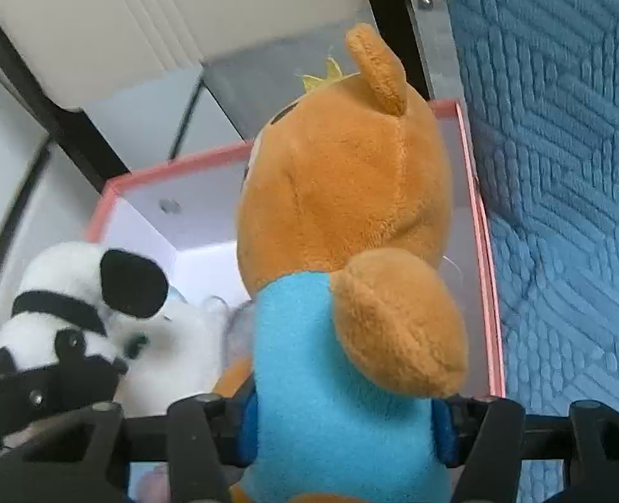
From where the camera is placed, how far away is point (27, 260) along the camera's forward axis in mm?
476

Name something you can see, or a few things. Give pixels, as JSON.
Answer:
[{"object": "brown bear", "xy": [354, 268]}]

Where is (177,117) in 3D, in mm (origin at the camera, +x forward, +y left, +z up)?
(755, 226, 226)

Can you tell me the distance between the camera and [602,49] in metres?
0.210

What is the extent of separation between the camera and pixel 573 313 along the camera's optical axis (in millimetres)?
295

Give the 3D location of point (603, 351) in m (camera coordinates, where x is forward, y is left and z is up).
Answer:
(0.275, -0.202, -0.068)

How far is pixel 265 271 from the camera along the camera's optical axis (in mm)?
137

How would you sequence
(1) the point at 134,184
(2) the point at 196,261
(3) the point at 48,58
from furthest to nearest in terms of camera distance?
(2) the point at 196,261 > (1) the point at 134,184 > (3) the point at 48,58

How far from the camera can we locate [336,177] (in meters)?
0.127

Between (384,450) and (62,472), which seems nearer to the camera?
(62,472)

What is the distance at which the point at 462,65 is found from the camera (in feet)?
0.774

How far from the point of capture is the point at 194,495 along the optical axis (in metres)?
0.061

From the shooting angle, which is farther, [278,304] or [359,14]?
[359,14]

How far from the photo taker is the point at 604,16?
194 mm

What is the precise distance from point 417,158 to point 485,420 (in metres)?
0.074

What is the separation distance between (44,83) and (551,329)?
430 mm

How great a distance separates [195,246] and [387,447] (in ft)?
1.171

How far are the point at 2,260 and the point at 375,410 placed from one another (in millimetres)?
496
